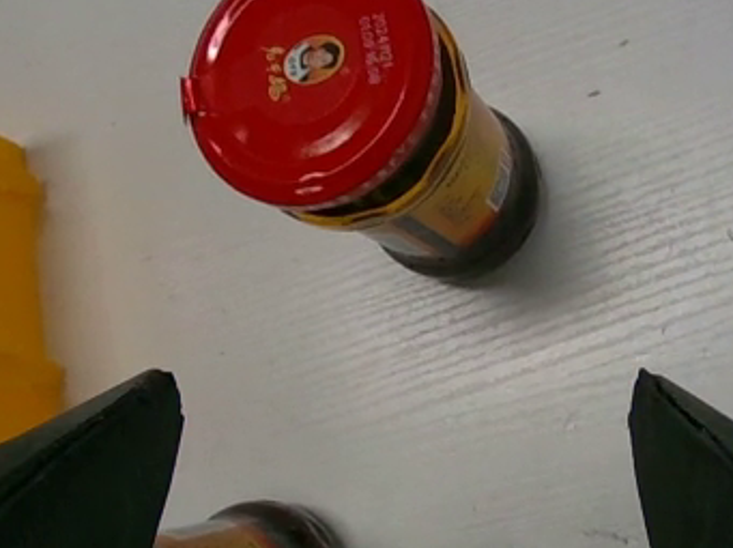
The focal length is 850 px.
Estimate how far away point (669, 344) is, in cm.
29.7
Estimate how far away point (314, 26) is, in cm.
20.1
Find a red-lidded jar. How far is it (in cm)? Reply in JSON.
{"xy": [332, 104], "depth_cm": 19.7}
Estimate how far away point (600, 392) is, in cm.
30.2
